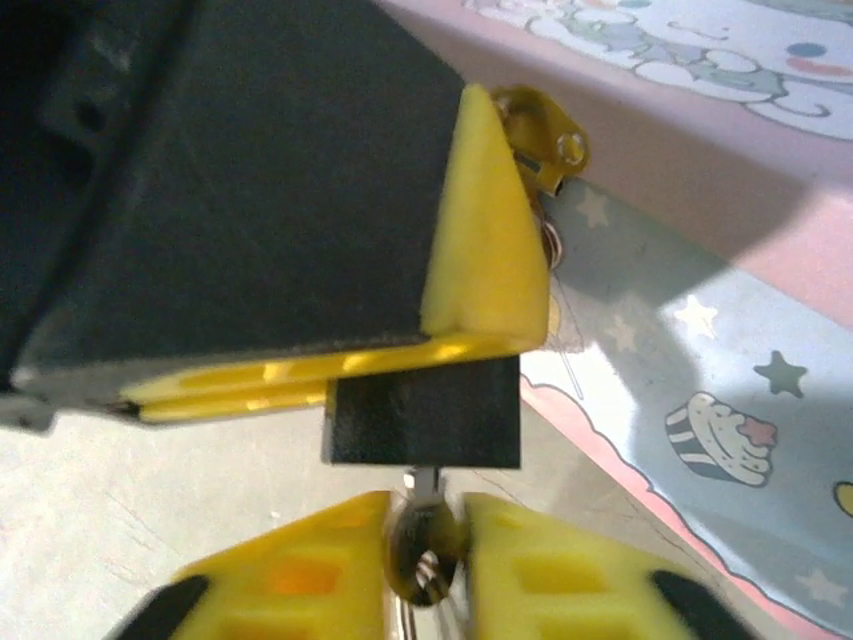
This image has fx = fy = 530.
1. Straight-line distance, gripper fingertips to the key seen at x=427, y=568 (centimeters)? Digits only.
1.2
